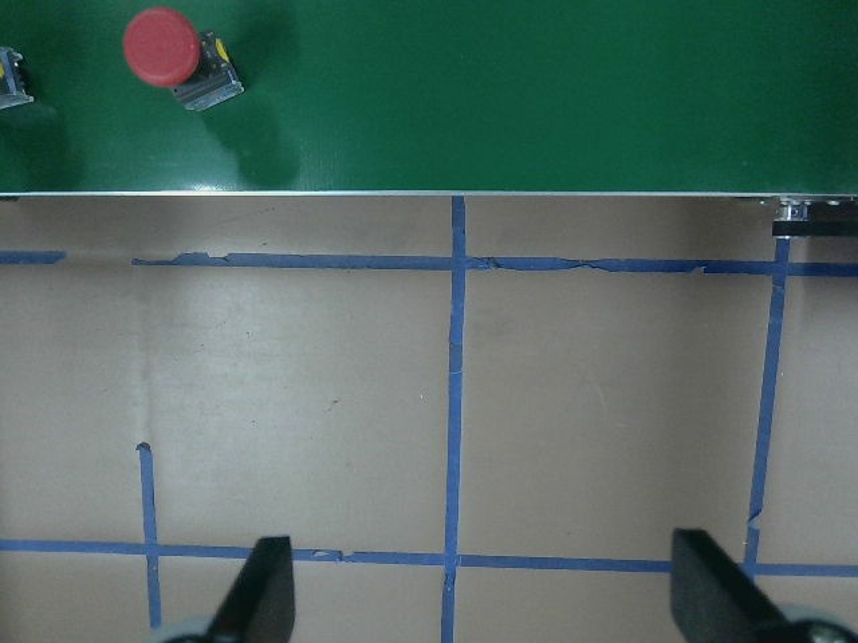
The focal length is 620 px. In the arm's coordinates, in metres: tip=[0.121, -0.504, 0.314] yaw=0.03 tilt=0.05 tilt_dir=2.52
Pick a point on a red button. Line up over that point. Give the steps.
Red button: pixel (164, 47)
Where the gripper would land: (464, 362)
Gap right in the picture ≈ -0.155 m
Gap up in the picture ≈ 0.193 m
Picture right, in the arm's axes = (cos(yaw), sin(yaw)) = (cos(0.03), sin(0.03)) = (1.000, 0.030)
Picture up, in the arm's axes = (-sin(yaw), cos(yaw)) = (-0.030, 1.000)
Move = gap right · picture right + gap up · picture up = -0.155 · (1.000, 0.030) + 0.193 · (-0.030, 1.000) = (-0.161, 0.188) m
Goal = tip + move = (0.121, -0.504) + (-0.161, 0.188) = (-0.040, -0.316) m
Length of the move = √((-0.161)² + 0.188²) = 0.248 m
Lined up before the move (within 0.02 m)? 0.248 ≥ 0.02, so no
